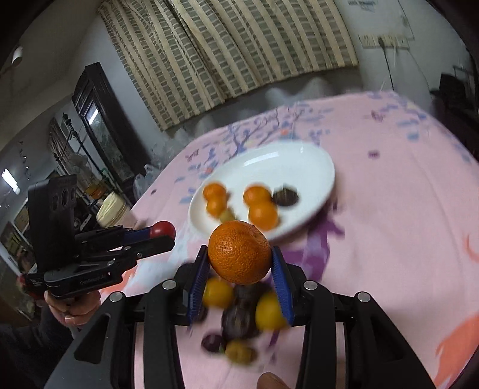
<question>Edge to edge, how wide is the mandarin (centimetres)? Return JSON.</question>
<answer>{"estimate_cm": 4.2}</answer>
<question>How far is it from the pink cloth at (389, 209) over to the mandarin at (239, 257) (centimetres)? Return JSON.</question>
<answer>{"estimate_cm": 20.3}</answer>
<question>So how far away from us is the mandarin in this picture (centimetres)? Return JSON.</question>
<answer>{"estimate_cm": 10.1}</answer>
